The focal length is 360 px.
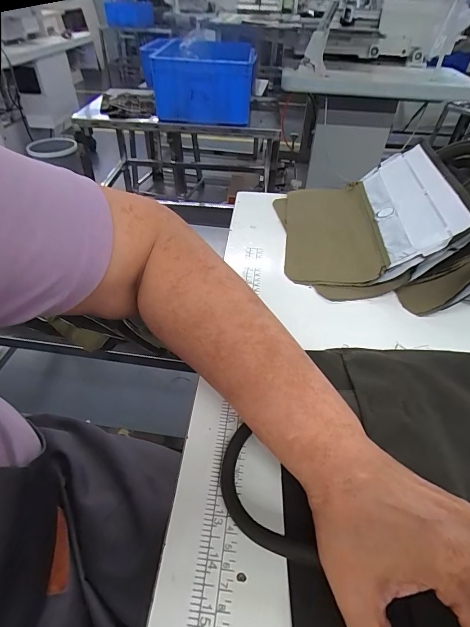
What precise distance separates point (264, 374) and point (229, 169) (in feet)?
6.906

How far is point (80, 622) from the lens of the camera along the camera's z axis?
0.969 ft

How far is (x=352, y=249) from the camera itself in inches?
19.05

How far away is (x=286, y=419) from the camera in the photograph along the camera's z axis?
225mm

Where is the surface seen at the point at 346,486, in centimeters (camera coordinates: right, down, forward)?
(6.3, 9.8, 20.4)

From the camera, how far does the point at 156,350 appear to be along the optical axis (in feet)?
2.227

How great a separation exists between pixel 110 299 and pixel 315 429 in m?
0.179

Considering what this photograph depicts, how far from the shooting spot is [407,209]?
46.6cm

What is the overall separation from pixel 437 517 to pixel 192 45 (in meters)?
1.808

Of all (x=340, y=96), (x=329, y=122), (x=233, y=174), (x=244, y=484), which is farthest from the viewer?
(x=233, y=174)

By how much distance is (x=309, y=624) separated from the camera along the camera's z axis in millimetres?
198

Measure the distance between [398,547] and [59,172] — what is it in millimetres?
308

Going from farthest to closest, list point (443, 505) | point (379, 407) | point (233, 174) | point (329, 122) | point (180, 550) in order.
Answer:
point (233, 174), point (329, 122), point (379, 407), point (180, 550), point (443, 505)

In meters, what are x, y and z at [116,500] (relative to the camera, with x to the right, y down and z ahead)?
(-0.114, 0.180, 0.347)

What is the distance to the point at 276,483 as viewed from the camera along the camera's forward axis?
0.837 ft

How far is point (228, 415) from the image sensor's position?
0.293 metres

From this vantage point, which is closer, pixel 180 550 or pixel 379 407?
pixel 180 550

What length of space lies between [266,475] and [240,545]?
48mm

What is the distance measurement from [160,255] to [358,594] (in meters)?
0.238

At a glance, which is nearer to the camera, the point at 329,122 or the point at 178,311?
the point at 178,311

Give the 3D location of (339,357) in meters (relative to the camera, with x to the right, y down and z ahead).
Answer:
(0.099, 0.042, 0.341)

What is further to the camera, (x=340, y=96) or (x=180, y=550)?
(x=340, y=96)

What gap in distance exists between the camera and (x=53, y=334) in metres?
0.683
